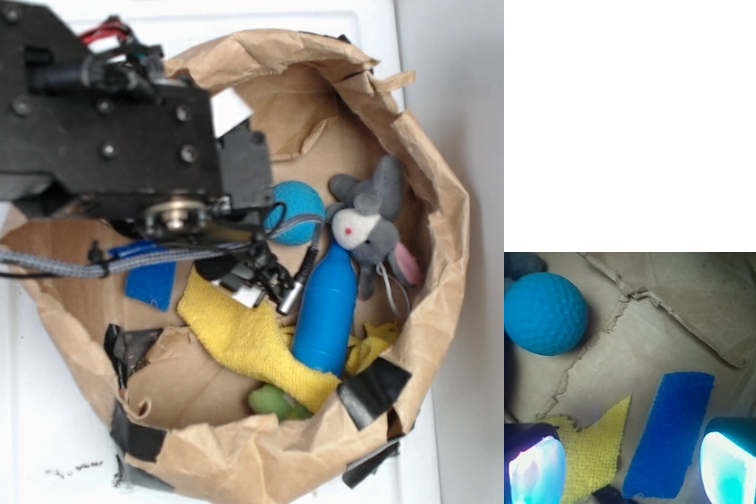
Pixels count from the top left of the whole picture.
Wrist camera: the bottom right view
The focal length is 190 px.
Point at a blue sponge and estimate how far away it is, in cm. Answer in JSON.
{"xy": [670, 433], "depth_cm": 9.2}
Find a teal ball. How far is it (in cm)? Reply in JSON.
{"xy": [543, 314], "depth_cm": 7.9}
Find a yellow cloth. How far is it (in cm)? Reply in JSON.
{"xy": [595, 453], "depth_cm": 10.5}
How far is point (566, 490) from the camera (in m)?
0.09
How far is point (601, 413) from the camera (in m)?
0.11
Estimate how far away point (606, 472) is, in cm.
10.1
